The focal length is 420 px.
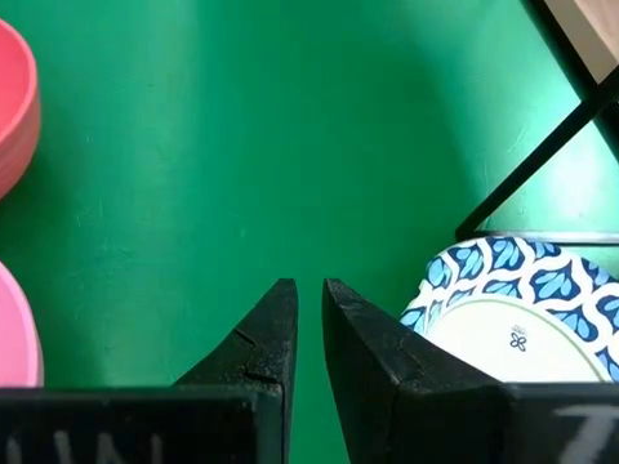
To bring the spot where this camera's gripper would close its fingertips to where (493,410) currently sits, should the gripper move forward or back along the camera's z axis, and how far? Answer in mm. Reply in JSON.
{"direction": "back", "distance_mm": 69}

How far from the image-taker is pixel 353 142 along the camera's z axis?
1.130ft

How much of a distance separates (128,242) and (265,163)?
0.12 meters

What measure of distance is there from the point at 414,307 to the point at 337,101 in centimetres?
20.9

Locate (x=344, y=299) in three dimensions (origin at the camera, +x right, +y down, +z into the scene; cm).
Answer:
(0.7, 1.5, 9.1)

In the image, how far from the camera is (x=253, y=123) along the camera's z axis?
0.33m

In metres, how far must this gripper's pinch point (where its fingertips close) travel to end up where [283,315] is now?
0.03

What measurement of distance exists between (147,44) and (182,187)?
0.16 metres

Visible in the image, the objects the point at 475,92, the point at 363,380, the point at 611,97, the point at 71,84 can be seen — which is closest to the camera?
the point at 363,380

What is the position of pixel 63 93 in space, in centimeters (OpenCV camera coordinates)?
(-18.9, -10.7, 30.7)

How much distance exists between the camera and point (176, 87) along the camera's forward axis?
33.5cm

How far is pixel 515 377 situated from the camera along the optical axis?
266 millimetres

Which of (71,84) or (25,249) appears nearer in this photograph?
(25,249)

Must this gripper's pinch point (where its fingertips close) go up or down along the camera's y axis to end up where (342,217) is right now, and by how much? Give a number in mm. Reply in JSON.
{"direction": "up", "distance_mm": 29}

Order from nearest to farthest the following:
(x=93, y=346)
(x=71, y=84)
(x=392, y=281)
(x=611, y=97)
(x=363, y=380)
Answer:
(x=363, y=380), (x=611, y=97), (x=93, y=346), (x=392, y=281), (x=71, y=84)

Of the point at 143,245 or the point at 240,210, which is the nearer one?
the point at 143,245

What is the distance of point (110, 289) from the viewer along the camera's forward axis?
0.786ft

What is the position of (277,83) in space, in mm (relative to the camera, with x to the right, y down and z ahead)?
(-28, -130, 363)

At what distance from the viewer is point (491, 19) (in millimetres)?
493

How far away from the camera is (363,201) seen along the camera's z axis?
0.31m

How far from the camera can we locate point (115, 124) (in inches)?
11.91

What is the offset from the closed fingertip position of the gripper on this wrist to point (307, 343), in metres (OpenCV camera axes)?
(-0.003, 0.048, 0.140)

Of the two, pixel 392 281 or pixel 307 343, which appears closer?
pixel 307 343

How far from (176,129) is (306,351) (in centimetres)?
19.0

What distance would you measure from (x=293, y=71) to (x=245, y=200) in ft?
0.49

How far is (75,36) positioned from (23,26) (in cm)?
4.4

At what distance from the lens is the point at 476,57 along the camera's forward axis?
447 mm
